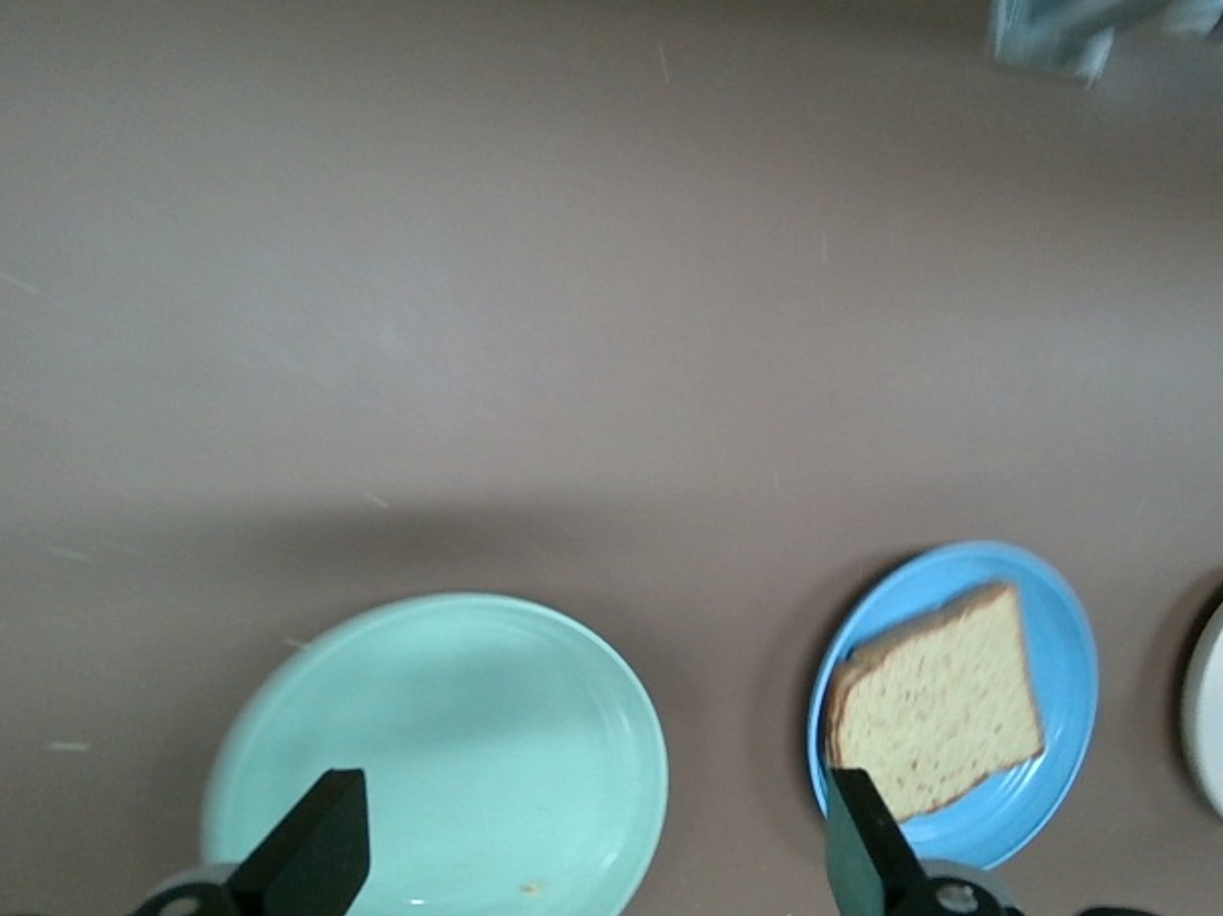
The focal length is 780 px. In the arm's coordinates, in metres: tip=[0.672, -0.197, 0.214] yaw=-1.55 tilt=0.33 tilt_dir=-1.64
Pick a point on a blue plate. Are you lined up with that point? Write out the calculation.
Blue plate: at (1063, 653)
Going straight down, the gripper lands at: (481, 572)
Error right in the image: about 0.352 m
Error up in the image: about -0.080 m
Image right, in the arm's axes = (cos(yaw), sin(yaw)) = (cos(-1.55), sin(-1.55)) = (0.021, -1.000)
Image up, in the arm's axes = (-sin(yaw), cos(yaw)) = (1.000, 0.021)
Move = error right * image right + error up * image up = 0.352 * (0.021, -1.000) + (-0.080) * (1.000, 0.021) = (-0.073, -0.354) m
Target = tip + move = (0.672, -0.197) + (-0.073, -0.354) = (0.599, -0.551) m
Length of the move = sqrt((-0.073)^2 + (-0.354)^2) = 0.361 m
Lined up (within 0.02 m)? 0.361 >= 0.02, so no
